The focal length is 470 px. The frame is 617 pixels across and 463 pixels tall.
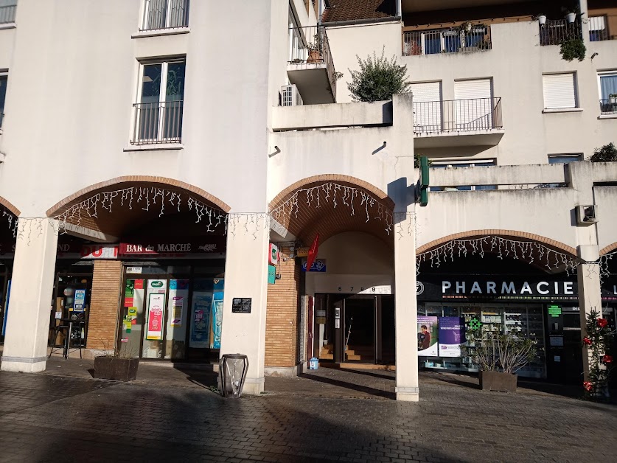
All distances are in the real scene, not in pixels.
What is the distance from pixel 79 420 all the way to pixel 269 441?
2848mm

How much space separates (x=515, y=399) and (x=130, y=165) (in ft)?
32.0

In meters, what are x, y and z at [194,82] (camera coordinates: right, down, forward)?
(-2.57, -3.34, 10.58)

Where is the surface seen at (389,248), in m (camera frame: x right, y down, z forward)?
(2.50, 0.51, 14.48)

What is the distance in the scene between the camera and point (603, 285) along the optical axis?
1310 cm

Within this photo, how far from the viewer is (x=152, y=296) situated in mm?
13469

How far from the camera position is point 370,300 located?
49.3 feet

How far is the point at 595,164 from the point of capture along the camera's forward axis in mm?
10828

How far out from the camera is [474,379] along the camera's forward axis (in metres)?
12.9

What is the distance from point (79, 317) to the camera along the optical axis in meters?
13.8

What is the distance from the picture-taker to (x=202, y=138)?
1027 centimetres

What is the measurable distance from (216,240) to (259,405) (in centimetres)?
570

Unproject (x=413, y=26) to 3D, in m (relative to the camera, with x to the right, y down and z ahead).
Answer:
(3.83, -7.49, 17.20)

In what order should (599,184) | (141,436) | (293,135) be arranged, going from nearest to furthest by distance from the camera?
(141,436) → (293,135) → (599,184)

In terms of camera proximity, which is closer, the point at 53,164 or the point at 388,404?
the point at 388,404

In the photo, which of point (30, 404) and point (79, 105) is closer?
point (30, 404)

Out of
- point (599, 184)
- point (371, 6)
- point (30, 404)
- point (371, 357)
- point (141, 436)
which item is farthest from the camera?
point (371, 6)

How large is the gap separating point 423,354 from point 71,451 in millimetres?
10846

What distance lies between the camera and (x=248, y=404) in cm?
829

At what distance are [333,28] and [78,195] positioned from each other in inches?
442

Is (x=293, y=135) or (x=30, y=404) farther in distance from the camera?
(x=293, y=135)

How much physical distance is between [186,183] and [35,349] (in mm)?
4961

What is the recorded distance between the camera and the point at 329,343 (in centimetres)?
1527
